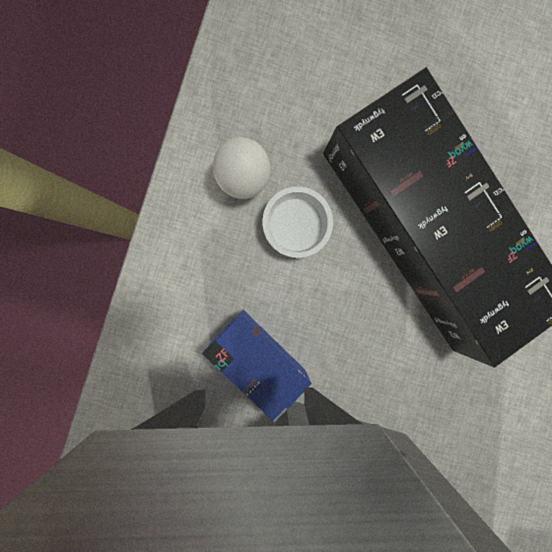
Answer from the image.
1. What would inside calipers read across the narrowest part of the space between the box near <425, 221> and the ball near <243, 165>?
around 4.9 centimeters
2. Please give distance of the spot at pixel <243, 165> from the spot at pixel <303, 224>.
around 6.8 centimeters
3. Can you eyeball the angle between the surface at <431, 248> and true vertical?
around 90 degrees
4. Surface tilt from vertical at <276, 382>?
around 90 degrees
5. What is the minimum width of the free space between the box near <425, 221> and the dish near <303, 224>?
around 2.6 centimeters
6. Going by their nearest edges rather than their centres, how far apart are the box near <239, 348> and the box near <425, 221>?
around 11.6 centimeters
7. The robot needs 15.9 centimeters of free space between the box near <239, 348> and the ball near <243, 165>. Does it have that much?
nope
